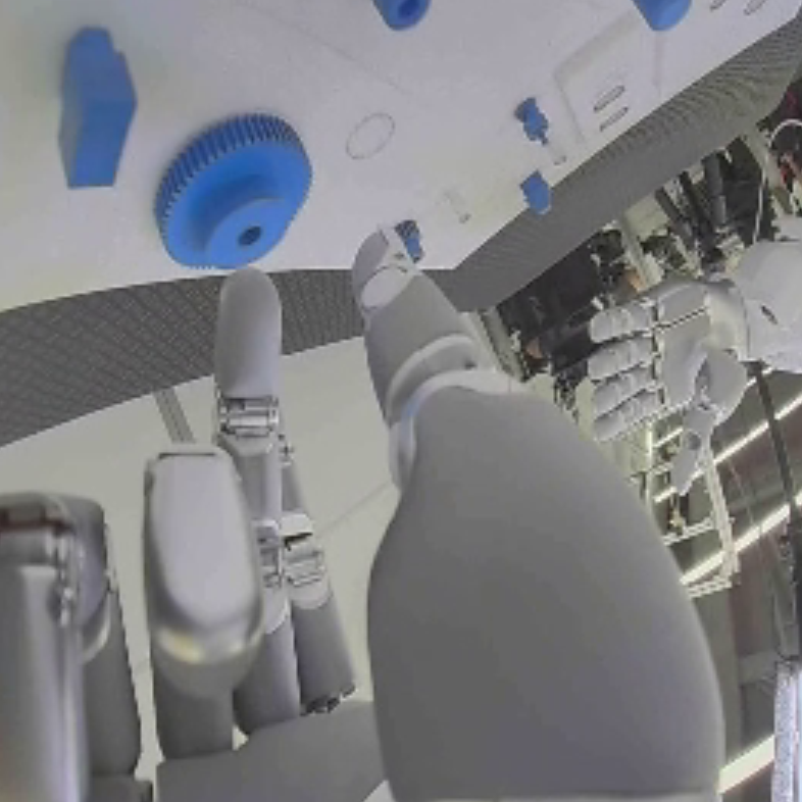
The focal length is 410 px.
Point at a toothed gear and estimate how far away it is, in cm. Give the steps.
Pixel: (237, 188)
Edges: (172, 254), (293, 133)
Span in the image = √((293 − 172)² + (254 − 133)²) = 171 px
Actual span ≈ 5.5 cm
Depth = focal length × actual span / span in the image = 410 × 5.5 / 171 = 13.2 cm
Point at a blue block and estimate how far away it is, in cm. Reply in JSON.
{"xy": [99, 99], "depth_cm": 5.9}
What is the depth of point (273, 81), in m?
0.108
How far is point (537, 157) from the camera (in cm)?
25.4
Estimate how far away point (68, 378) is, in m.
0.185
